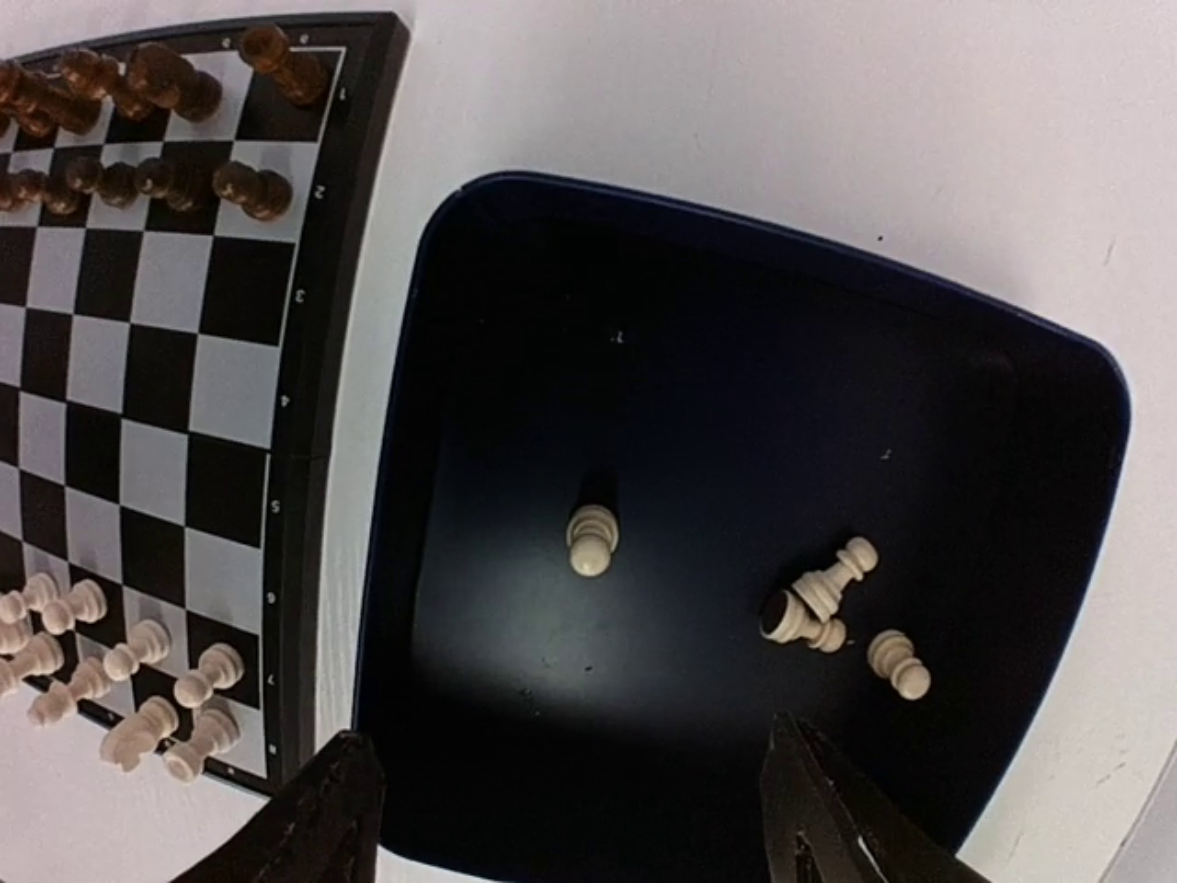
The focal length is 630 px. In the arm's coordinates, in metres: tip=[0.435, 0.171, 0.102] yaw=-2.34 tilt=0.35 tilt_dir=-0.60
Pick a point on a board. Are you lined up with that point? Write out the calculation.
Board: at (173, 341)
Where the gripper would land: (591, 573)
Offset right in the image ≈ -0.134 m
Offset up in the image ≈ 0.078 m
Image right, in the arm's axes = (cos(yaw), sin(yaw)) = (cos(-2.34), sin(-2.34)) = (-0.696, -0.718)
Image up, in the arm's axes = (-sin(yaw), cos(yaw)) = (0.718, -0.696)
Move = offset right × image right + offset up × image up = -0.134 × (-0.696, -0.718) + 0.078 × (0.718, -0.696) = (0.149, 0.042) m
Goal = tip + move = (0.435, 0.171) + (0.149, 0.042) = (0.584, 0.213) m
Length of the move = √(0.149² + 0.042²) = 0.155 m
Lined up (within 0.02 m)? 0.155 ≥ 0.02, so no
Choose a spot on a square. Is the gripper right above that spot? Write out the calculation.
Square: at (153, 477)
Where the gripper would land: (591, 573)
Offset right in the image ≈ -0.148 m
Offset up in the image ≈ 0.032 m
Image right, in the arm's axes = (cos(yaw), sin(yaw)) = (cos(-2.34), sin(-2.34)) = (-0.696, -0.718)
Image up, in the arm's axes = (-sin(yaw), cos(yaw)) = (0.718, -0.696)
Move = offset right × image right + offset up × image up = -0.148 × (-0.696, -0.718) + 0.032 × (0.718, -0.696) = (0.126, 0.084) m
Goal = tip + move = (0.435, 0.171) + (0.126, 0.084) = (0.561, 0.255) m
Length of the move = √(0.126² + 0.084²) = 0.151 m
Lined up (within 0.02 m)? 0.151 ≥ 0.02, so no
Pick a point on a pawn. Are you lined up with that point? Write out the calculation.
Pawn: at (214, 727)
Where the gripper would land: (591, 573)
Offset right in the image ≈ -0.136 m
Offset up in the image ≈ -0.059 m
Image right, in the arm's axes = (cos(yaw), sin(yaw)) = (cos(-2.34), sin(-2.34)) = (-0.696, -0.718)
Image up, in the arm's axes = (-sin(yaw), cos(yaw)) = (0.718, -0.696)
Move = offset right × image right + offset up × image up = -0.136 × (-0.696, -0.718) + (-0.059) × (0.718, -0.696) = (0.052, 0.139) m
Goal = tip + move = (0.435, 0.171) + (0.052, 0.139) = (0.487, 0.310) m
Length of the move = √(0.052² + 0.139²) = 0.148 m
Lined up (within 0.02 m)? 0.148 ≥ 0.02, so no
